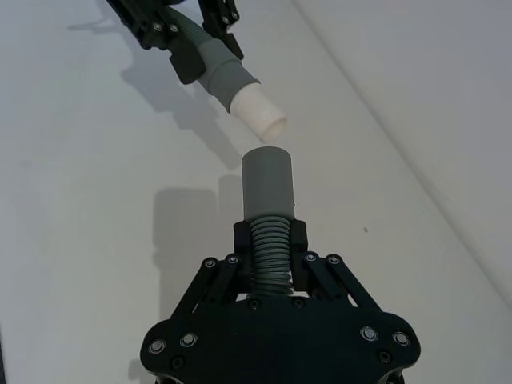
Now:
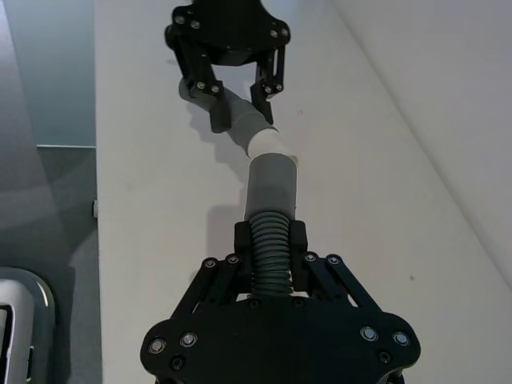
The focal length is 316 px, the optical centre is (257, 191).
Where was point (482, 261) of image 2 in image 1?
[423, 205]
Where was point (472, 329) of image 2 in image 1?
[420, 270]
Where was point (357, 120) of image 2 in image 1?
[293, 74]
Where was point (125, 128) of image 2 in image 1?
[13, 89]
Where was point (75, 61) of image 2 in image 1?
out of view
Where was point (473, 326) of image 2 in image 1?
[421, 267]
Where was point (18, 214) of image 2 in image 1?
out of view
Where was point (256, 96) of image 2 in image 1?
moved
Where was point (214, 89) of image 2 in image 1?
moved
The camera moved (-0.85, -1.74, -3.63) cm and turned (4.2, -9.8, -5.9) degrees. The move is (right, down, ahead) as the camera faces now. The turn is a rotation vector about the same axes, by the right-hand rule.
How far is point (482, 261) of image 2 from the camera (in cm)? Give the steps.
In image 1: (423, 205)
Lens distortion: small
Corrected for the turn = (423, 205) rotated by (-4.2, 9.8, 5.9) degrees = (497, 254)
Parallax in x = 497 - 482 = 15 px
Pixels from centre = 497 - 257 = 240 px
Depth = (focal length * move right - pixels from centre * move ahead) / parallax = (316 * (-0.85) - 240 * (-3.63)) / 15 = (-268.6 - (-871.2)) / 15 = 602.6 / 15 = 40.2 cm
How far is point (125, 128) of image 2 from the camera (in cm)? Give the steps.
In image 1: (13, 89)
Lens distortion: small
Corrected for the turn = (13, 89) rotated by (-4.2, 9.8, 5.9) degrees = (103, 104)
Parallax in y = 104 - 128 = -24 px
Pixels from centre = 104 - 191 = -87 px
Depth = (focal length * move down - pixels from centre * move ahead) / parallax = (316 * (-1.74) - (-87) * (-3.63)) / (-24) = (-549.84 - 315.81) / (-24) = -865.65 / (-24) = 36.1 cm
